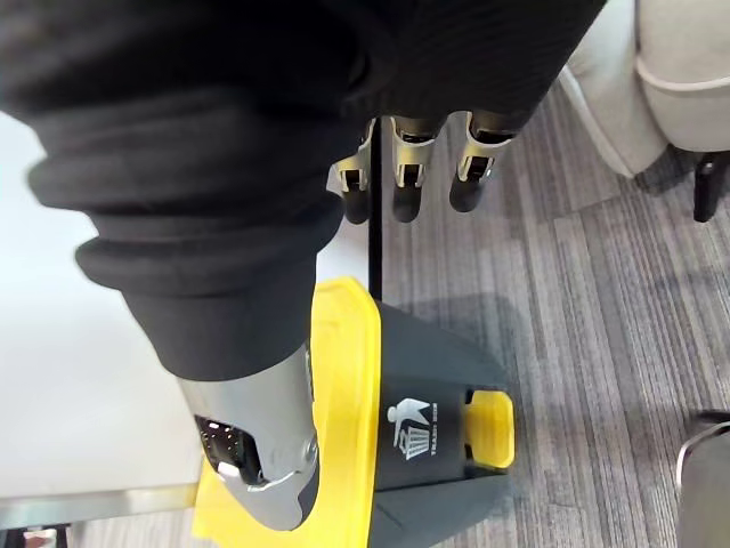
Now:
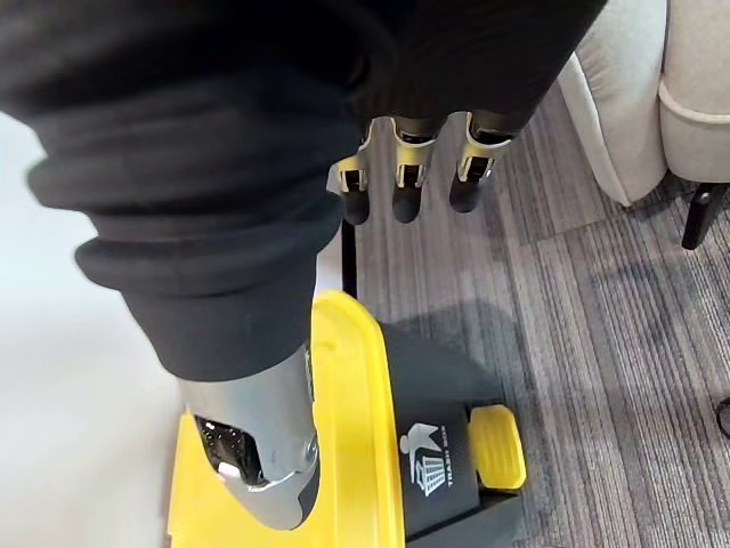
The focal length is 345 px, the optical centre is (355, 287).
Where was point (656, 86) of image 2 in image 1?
[632, 60]
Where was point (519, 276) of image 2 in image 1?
[535, 254]
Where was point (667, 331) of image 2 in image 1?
[676, 300]
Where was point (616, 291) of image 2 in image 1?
[628, 264]
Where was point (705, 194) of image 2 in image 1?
[708, 165]
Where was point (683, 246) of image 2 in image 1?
[695, 218]
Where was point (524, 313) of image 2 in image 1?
[538, 288]
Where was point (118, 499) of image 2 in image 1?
[172, 430]
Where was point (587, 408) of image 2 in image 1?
[595, 375]
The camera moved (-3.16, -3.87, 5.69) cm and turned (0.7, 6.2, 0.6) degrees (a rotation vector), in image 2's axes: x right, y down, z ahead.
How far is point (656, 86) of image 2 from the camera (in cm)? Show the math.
Same point in image 1: (632, 60)
Lens distortion: small
With the camera's turn undone = (632, 60) rotated by (-0.7, -6.2, -0.6) degrees = (571, 80)
Parallax in x = 571 - 656 = -85 px
Pixels from centre = 571 - 355 = 216 px
Depth = (focal length × move right - pixels from centre × move ahead) / parallax = (345 × (-3.16) - 216 × 5.69) / (-85) = (-1090.2 - 1229.04) / (-85) = -2319.24 / (-85) = 27.3 cm
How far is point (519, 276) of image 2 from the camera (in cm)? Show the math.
Same point in image 1: (535, 254)
Lens distortion: small
With the camera's turn undone = (535, 254) rotated by (-0.7, -6.2, -0.6) degrees = (489, 258)
Parallax in x = 489 - 519 = -30 px
Pixels from centre = 489 - 355 = 134 px
Depth = (focal length × move right - pixels from centre × move ahead) / parallax = (345 × (-3.16) - 134 × 5.69) / (-30) = (-1090.2 - 762.46) / (-30) = -1852.66 / (-30) = 61.8 cm
